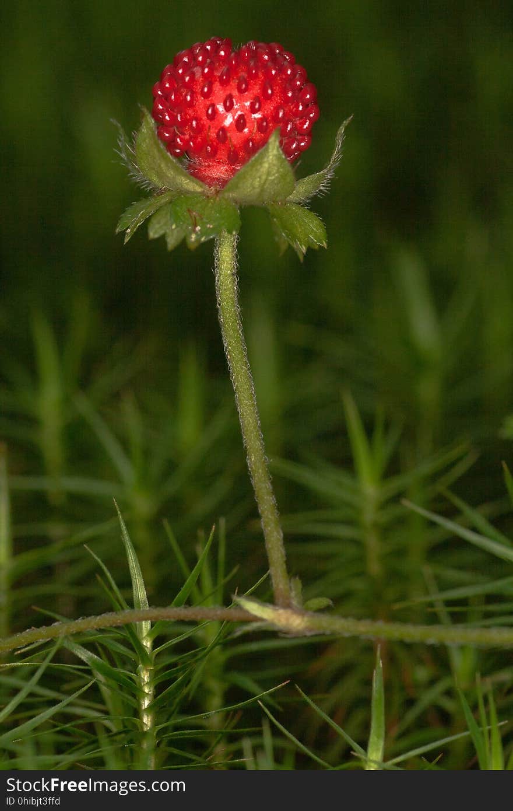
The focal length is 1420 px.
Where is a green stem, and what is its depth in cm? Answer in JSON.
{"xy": [248, 409], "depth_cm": 10.4}
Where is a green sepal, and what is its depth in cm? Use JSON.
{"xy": [321, 176], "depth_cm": 10.6}
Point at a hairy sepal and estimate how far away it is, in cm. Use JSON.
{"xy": [161, 162], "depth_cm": 10.0}
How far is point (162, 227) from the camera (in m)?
0.103
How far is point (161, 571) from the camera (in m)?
0.140
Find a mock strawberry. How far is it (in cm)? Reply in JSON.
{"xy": [232, 105], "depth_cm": 10.4}
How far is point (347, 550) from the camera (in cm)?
14.0
